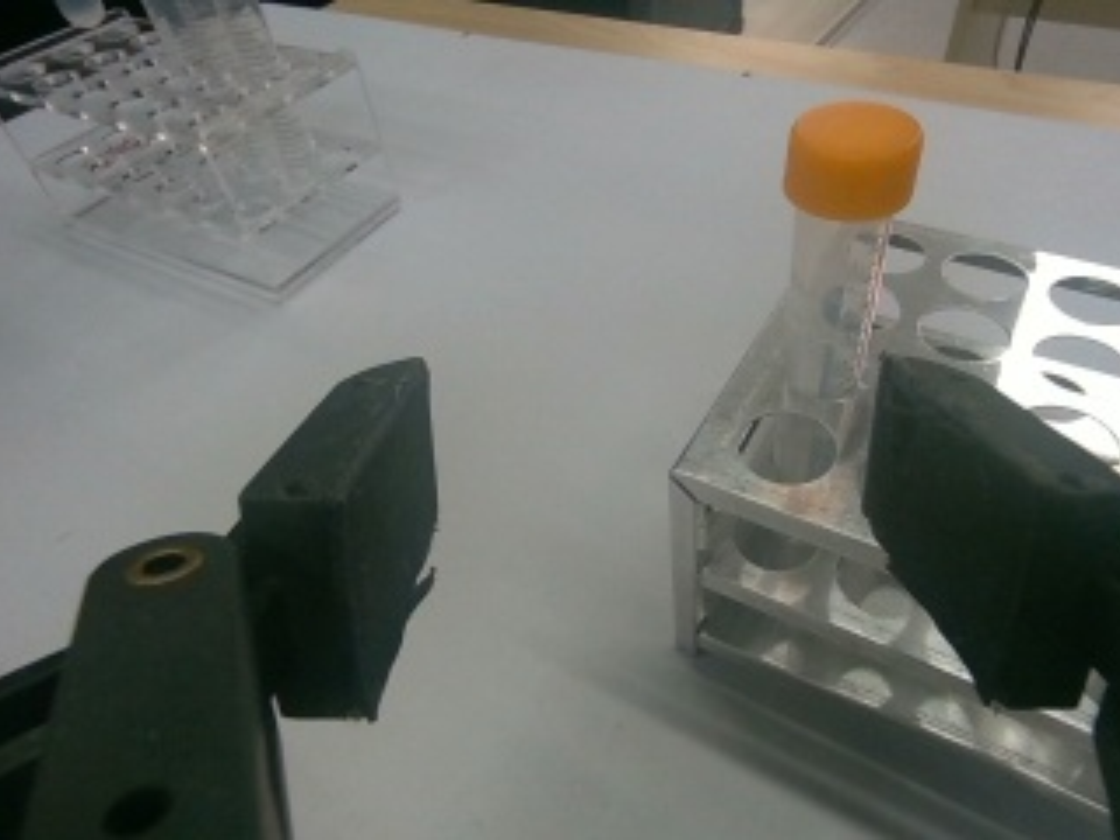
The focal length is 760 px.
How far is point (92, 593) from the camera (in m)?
0.064
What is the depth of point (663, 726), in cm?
18.6
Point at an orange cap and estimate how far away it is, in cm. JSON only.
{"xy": [852, 138], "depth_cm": 11.9}
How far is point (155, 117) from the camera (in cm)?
29.1
